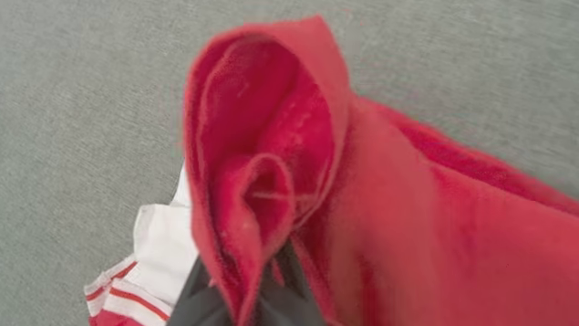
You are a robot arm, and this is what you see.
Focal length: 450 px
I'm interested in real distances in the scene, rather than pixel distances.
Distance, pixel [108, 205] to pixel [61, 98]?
Straight line: 8.8 centimetres.
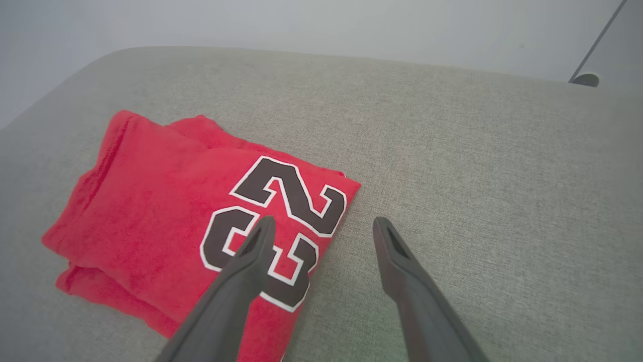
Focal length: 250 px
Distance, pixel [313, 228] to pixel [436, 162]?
Straight line: 12.8 centimetres.
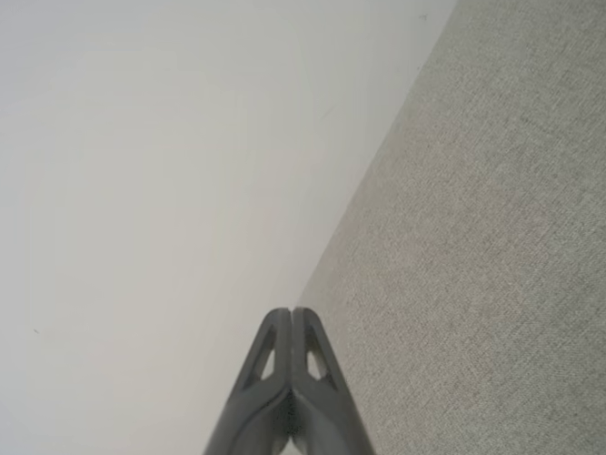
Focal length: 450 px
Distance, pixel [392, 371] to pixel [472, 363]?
Straight line: 6.5 centimetres.
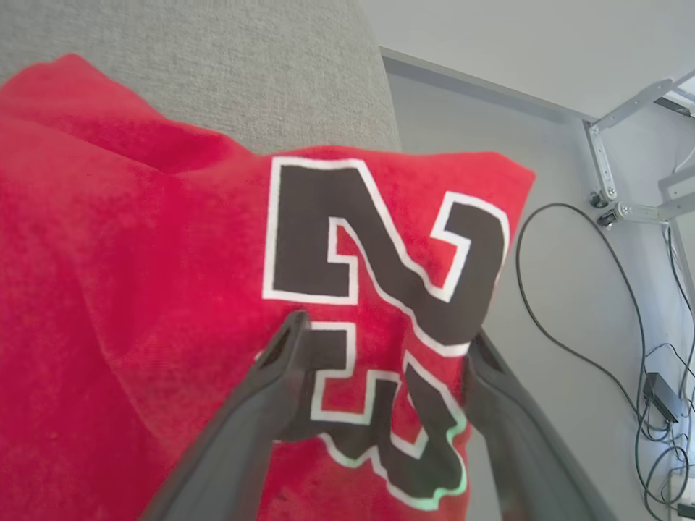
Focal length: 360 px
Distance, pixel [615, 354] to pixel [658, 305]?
Straight line: 16.6 centimetres.
